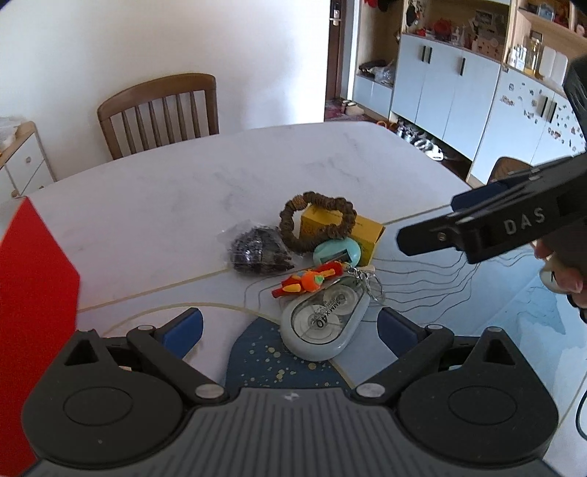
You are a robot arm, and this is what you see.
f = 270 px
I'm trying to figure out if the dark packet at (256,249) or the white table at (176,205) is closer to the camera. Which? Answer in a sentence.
Weighing the dark packet at (256,249) against the white table at (176,205) for camera distance, the nearer is the dark packet.
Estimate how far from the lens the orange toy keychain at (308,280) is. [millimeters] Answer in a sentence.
Seen from the camera, the orange toy keychain at (308,280) lies at a depth of 198 millimeters.
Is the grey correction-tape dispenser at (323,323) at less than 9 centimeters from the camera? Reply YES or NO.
NO
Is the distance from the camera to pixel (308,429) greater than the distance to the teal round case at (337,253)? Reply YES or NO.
NO
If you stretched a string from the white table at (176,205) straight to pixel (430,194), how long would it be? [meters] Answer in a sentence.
The estimated distance from pixel (430,194) to the white table at (176,205) is 0.323 meters.
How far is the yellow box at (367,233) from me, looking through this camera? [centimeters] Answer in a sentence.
From where the picture was taken, the yellow box at (367,233) is about 22.9 centimeters away.
